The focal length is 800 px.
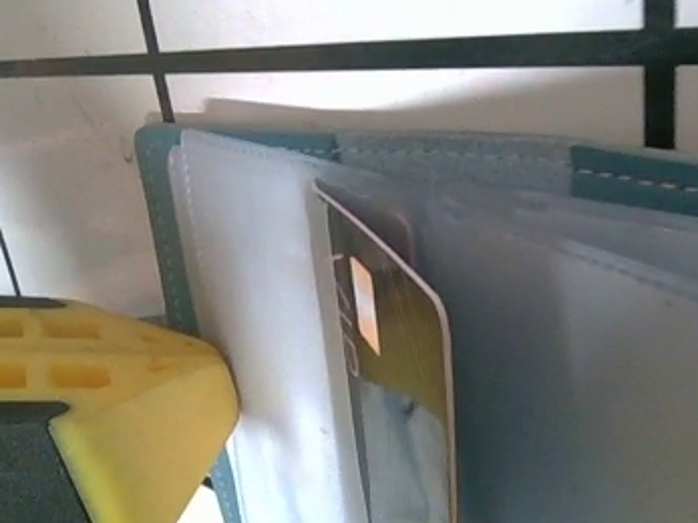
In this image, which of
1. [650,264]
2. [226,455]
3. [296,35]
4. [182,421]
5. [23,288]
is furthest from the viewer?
[23,288]

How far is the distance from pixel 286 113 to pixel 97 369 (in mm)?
57

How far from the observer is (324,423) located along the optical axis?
0.475 ft

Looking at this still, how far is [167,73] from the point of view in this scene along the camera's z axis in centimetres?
15.3

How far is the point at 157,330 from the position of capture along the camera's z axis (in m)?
0.163

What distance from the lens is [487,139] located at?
0.104 m

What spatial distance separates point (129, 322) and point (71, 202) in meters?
0.049

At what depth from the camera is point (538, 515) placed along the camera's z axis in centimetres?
11.2

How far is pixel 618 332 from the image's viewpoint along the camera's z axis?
0.094 m

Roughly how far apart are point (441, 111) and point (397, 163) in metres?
0.011

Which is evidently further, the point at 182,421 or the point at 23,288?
the point at 23,288

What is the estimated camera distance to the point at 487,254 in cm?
10.7

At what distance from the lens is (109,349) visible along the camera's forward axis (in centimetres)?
15.2

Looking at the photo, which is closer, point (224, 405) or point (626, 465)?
point (626, 465)

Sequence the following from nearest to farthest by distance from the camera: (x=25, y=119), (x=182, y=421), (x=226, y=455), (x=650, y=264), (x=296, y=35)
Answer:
1. (x=650, y=264)
2. (x=296, y=35)
3. (x=182, y=421)
4. (x=226, y=455)
5. (x=25, y=119)

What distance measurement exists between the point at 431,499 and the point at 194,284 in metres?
0.070

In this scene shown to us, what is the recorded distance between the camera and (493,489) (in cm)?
11.8

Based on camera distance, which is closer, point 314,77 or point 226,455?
point 314,77

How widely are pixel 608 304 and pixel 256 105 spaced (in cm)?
7.1

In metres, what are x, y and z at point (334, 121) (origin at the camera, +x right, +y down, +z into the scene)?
(-0.002, -0.022, 0.126)

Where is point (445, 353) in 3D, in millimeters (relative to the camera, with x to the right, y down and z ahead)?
(14, 13, 110)

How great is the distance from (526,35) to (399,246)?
0.037 meters

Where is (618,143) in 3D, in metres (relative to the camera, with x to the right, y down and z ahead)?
(0.032, -0.014, 0.092)
